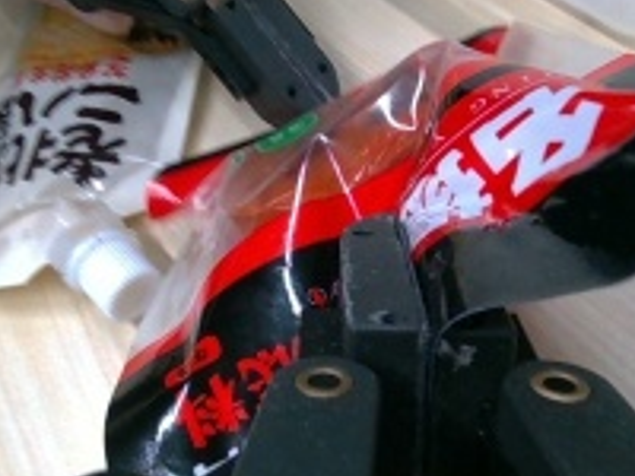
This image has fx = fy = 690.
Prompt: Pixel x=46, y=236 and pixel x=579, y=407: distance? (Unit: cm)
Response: 15.7 centimetres

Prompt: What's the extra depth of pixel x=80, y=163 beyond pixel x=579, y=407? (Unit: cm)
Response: 13.0 centimetres

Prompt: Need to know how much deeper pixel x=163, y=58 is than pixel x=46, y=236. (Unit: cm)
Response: 3.0 centimetres

